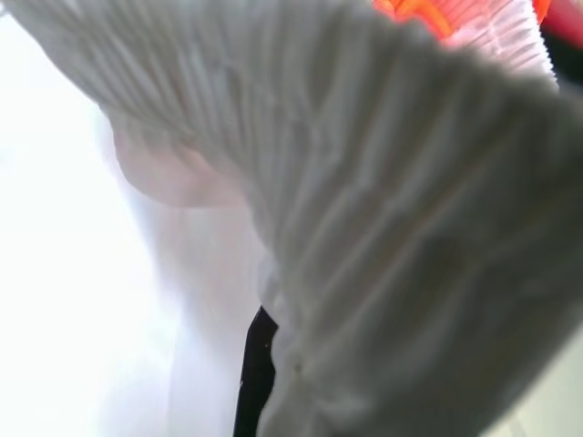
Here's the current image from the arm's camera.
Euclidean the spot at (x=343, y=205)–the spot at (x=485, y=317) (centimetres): 3.3
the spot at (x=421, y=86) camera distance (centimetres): 7.3
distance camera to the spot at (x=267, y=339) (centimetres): 6.2
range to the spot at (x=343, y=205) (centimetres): 7.6
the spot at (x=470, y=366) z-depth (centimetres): 6.1
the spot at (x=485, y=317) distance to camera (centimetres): 6.3
